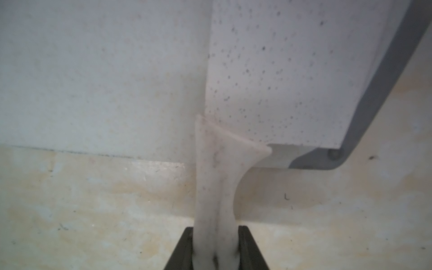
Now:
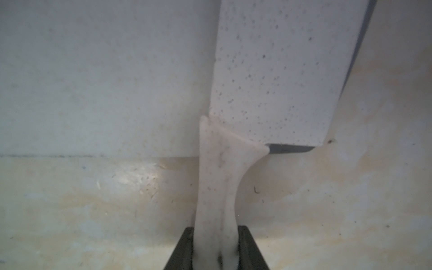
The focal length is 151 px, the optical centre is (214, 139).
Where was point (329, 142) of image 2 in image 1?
[370, 158]
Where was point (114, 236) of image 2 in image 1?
[154, 221]
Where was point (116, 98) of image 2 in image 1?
[168, 105]
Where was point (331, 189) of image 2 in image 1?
[365, 204]
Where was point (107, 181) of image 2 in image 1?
[152, 174]
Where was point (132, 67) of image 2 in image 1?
[184, 78]
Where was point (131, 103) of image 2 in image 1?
[180, 110]
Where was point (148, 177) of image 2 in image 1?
[187, 174]
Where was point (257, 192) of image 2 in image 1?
[287, 198]
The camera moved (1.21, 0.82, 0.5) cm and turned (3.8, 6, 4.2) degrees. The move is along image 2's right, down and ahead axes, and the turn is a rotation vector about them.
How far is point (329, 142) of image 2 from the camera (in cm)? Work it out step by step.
In image 1: (370, 158)
Lens distortion: small
With the camera's turn undone = (370, 158) rotated by (-3.8, -6, -4.2) degrees = (343, 156)
Parallax in x = 343 - 329 = 14 px
Pixels from centre = 343 - 214 = 129 px
Depth = (focal length * move right - pixels from centre * move ahead) / parallax = (151 * 1.21 - 129 * 0.5) / 14 = (182.71 - 64.5) / 14 = 118.21 / 14 = 8.4 cm
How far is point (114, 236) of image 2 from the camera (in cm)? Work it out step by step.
In image 1: (154, 221)
Lens distortion: small, but non-square pixels can throw off triangulation
Estimated depth ~ 9.2 cm
